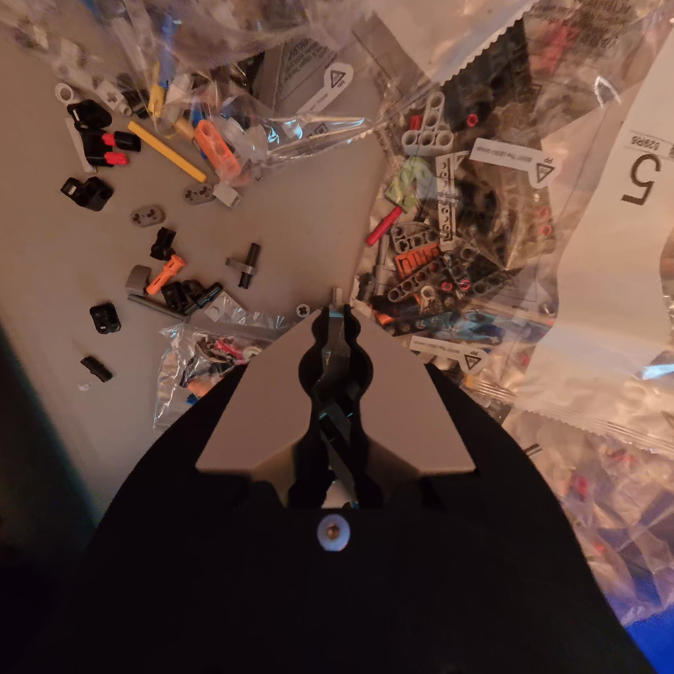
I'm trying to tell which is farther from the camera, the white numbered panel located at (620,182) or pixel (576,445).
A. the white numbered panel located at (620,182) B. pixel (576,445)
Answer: B
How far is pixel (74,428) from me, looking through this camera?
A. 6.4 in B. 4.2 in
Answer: A
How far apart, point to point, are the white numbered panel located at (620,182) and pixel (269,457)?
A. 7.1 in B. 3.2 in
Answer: A
